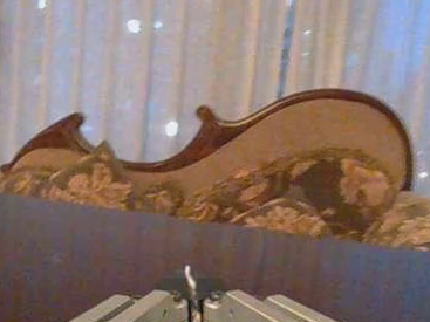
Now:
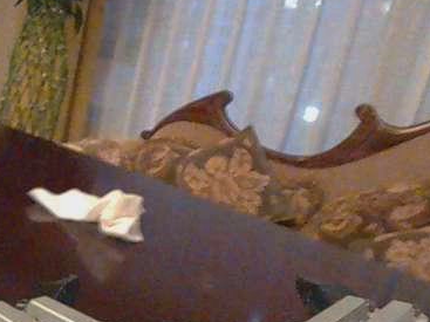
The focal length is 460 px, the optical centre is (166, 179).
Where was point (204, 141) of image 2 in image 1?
[63, 163]
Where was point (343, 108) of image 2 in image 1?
[187, 114]
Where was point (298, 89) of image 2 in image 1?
[145, 105]
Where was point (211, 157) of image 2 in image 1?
[72, 176]
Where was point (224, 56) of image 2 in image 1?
[71, 82]
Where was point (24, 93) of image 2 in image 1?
out of view
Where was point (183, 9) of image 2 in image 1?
[22, 42]
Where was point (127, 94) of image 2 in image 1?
out of view
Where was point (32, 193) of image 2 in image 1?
out of view
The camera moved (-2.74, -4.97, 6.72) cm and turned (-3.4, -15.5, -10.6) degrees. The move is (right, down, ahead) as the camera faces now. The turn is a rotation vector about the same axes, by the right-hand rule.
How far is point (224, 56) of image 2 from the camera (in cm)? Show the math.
Same point in image 1: (71, 82)
Lens distortion: small
Without the rotation = (71, 82) rotated by (3.4, 15.5, 10.6) degrees = (218, 50)
Shift in x = 218 − 224 = -6 px, too small to triangulate
Depth by eye ≈ 260.5 cm
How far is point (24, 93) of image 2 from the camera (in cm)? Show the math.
Same point in image 1: out of view, so can't triangulate
Depth by eye ≈ 235.0 cm
